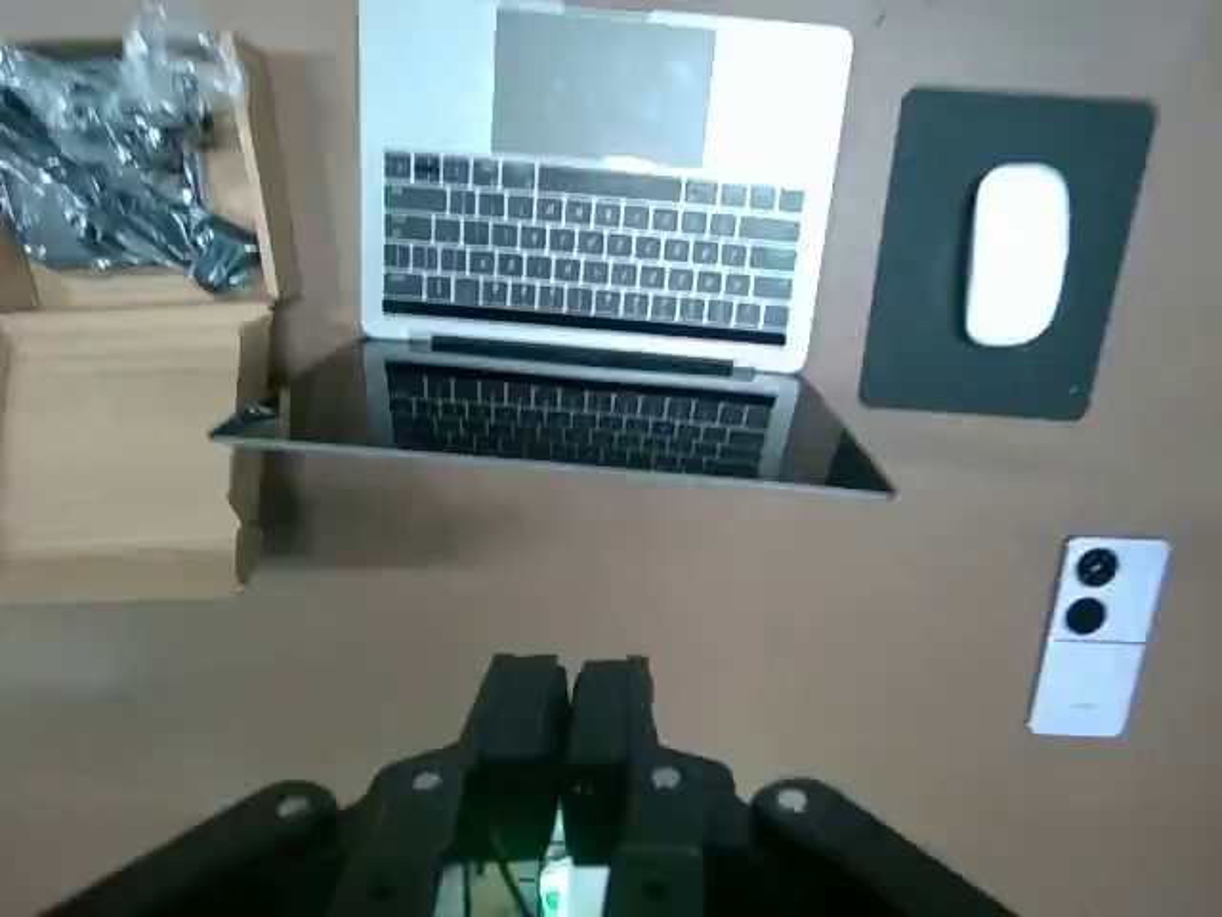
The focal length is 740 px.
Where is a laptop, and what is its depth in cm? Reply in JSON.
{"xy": [596, 186], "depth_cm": 47.7}
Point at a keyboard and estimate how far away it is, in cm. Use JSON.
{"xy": [503, 239], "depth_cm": 48.7}
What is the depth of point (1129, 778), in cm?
59.5
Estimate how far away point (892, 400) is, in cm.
51.7
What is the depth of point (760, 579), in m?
0.554
